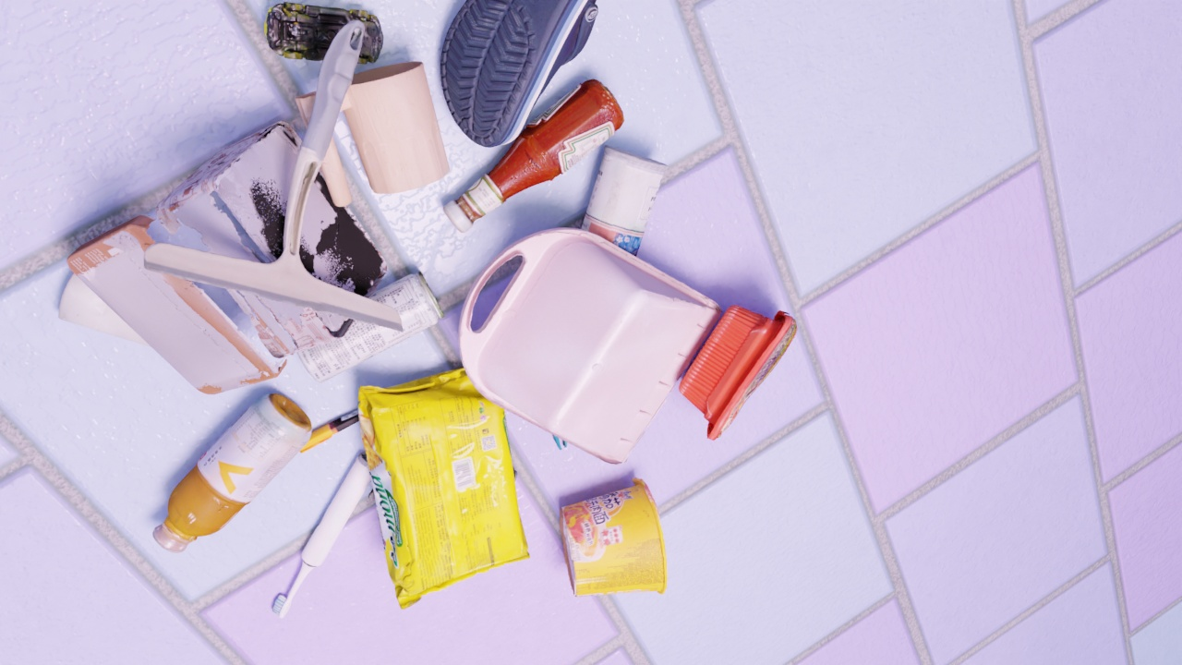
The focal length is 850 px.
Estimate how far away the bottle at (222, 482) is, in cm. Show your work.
Edge pixels: (298, 405), (161, 545)
Actual size ≈ 20.2 cm
Size in pixels = sqrt((298 - 161)^2 + (545 - 405)^2) = 196 px
Depth = focal length * actual size / size in pixels = 850 * 20.2 / 196 = 87.6 cm
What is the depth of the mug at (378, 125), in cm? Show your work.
Edge pixels: (364, 70), (395, 193)
Actual size ≈ 11.8 cm
Size in pixels = sqrt((395 - 364)^2 + (193 - 70)^2) = 127 px
Depth = focal length * actual size / size in pixels = 850 * 11.8 / 127 = 79.0 cm
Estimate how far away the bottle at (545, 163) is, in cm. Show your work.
Edge pixels: (451, 221), (613, 97)
Actual size ≈ 20.8 cm
Size in pixels = sqrt((613 - 451)^2 + (221 - 97)^2) = 204 px
Depth = focal length * actual size / size in pixels = 850 * 20.8 / 204 = 86.7 cm
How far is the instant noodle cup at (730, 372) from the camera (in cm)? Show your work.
Edge pixels: (793, 318), (708, 438)
Actual size ≈ 17.3 cm
Size in pixels = sqrt((793 - 708)^2 + (438 - 318)^2) = 147 px
Depth = focal length * actual size / size in pixels = 850 * 17.3 / 147 = 100.0 cm
